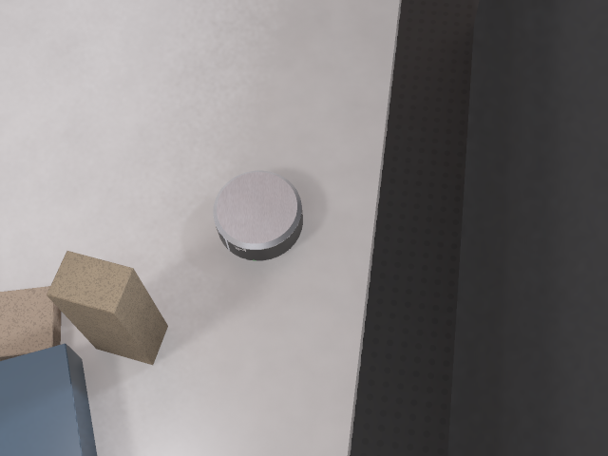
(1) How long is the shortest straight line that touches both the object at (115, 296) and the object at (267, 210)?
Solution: around 9 centimeters
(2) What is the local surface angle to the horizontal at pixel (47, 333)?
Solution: around 1°
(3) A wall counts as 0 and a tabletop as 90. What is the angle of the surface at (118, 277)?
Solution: around 90°
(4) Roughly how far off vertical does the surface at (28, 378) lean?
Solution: around 90°
